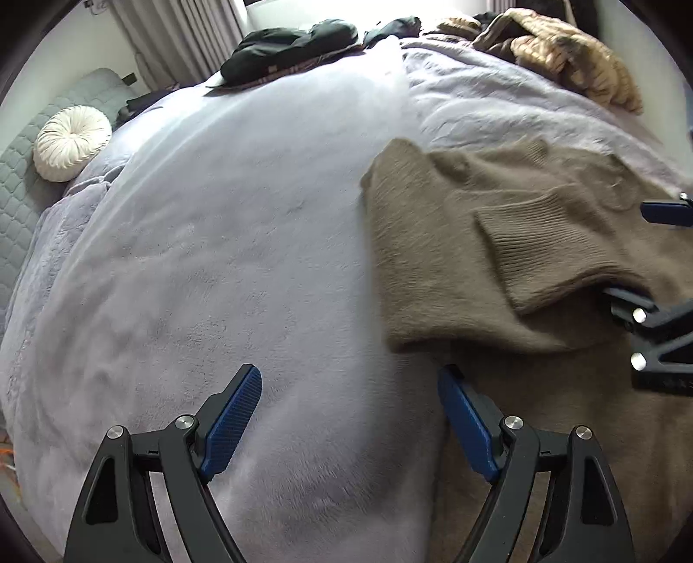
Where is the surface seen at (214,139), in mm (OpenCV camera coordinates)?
(-180, -206, 277)

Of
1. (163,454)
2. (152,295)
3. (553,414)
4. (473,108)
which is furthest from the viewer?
(473,108)

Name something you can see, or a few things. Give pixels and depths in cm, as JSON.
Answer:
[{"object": "brown sweater", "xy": [497, 260], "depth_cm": 14.5}]

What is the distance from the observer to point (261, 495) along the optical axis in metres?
0.11

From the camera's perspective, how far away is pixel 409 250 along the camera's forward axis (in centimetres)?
13.9

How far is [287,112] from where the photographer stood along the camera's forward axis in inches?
11.38

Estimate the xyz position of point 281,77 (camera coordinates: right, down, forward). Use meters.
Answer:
(-0.137, -0.440, 0.396)

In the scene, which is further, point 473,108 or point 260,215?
point 473,108

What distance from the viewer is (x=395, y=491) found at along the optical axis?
0.351ft

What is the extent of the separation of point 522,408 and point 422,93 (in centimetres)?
41.5

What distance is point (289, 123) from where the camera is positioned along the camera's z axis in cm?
27.3

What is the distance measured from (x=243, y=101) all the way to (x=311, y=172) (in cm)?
27.2

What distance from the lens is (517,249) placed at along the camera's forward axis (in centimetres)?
14.3

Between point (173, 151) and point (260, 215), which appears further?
point (173, 151)

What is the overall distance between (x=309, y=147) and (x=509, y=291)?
9.04 inches

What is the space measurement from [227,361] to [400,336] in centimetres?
10.8

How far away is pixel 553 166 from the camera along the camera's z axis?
0.19 metres

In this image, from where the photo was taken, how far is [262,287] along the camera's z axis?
0.580 ft
